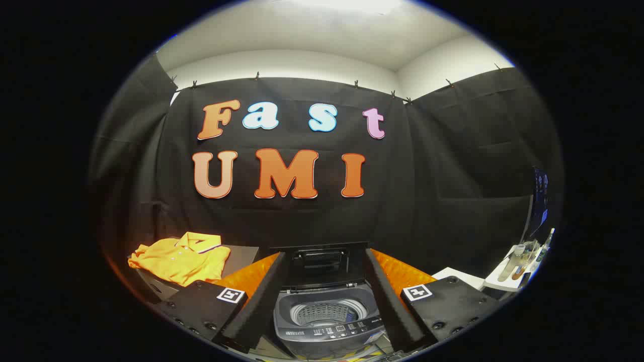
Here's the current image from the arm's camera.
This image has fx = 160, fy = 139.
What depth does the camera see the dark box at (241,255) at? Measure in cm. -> 42.1 cm
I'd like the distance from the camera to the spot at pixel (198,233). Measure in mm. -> 845 mm
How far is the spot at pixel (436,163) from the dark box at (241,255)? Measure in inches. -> 54.0 in
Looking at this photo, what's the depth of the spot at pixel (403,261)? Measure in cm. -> 117.6 cm
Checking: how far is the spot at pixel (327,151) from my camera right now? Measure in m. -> 1.041 m
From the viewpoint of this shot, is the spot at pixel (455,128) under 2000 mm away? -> yep
